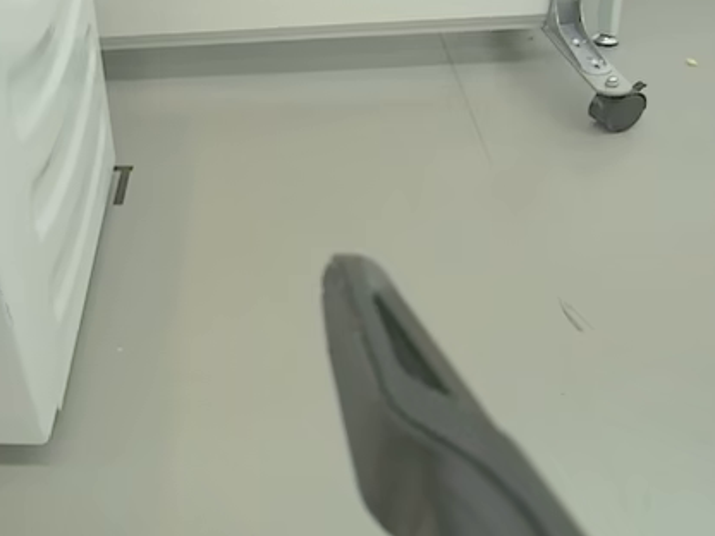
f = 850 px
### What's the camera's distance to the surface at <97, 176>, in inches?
34.0 in

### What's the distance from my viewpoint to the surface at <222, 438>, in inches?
28.7 in

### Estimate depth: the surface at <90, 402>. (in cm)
74.5 cm

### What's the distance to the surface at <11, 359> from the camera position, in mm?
601 mm

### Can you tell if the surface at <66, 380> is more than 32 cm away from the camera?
yes

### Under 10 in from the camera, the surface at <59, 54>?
no

